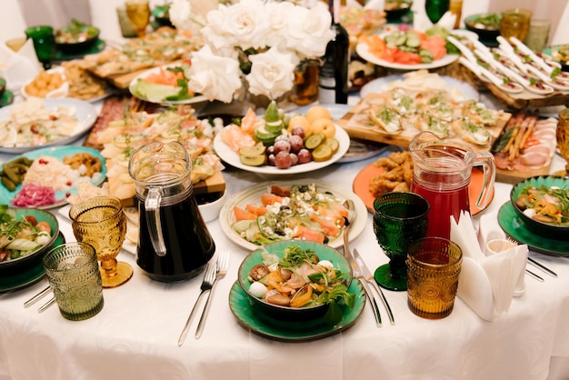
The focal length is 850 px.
Operator: larger object among the white plate at pixel (264,186) and the folded white napkin at pixel (488,269)? Use a full sentence.
Robot: In reality, between the white plate at pixel (264,186) and the folded white napkin at pixel (488,269), the bigger object is the white plate.
Operator: Ignore everything else; how wide is the green glass goblet at pixel (398,234)? Use a full sentence.
Robot: The width across the green glass goblet at pixel (398,234) works out to 0.08 m.
Operator: The folded white napkin at pixel (488,269) — how wide is it in reality? Use a full sentence.
Robot: The estimated width of the folded white napkin at pixel (488,269) is 0.11 m.
Operator: how long is the thing, the salad bowl at pixel (279,255)
Use a full sentence.
Robot: In real life, the salad bowl at pixel (279,255) is about 0.18 m long.
